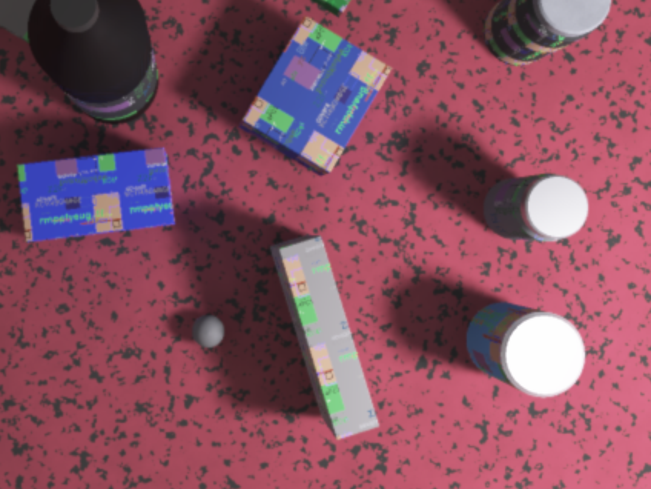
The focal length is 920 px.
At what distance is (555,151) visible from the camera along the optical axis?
951mm

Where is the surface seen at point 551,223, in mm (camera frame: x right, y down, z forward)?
(194, -19, 830)

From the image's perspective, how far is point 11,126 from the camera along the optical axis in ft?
2.867

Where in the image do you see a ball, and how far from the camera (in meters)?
(208, 331), 0.874 meters

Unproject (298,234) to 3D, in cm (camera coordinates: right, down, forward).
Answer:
(-2.7, -1.0, 91.6)

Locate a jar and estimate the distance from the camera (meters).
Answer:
(547, 13), 0.795 meters

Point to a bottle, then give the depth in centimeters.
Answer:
(95, 45), 61.9 centimeters

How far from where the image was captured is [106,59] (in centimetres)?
63.6

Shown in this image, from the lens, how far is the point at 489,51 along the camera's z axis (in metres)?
0.940

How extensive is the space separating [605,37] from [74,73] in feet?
1.847

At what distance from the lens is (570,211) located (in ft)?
2.731

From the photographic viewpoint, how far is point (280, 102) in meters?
0.848

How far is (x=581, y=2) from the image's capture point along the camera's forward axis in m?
0.799

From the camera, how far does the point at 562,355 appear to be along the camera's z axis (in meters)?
0.840
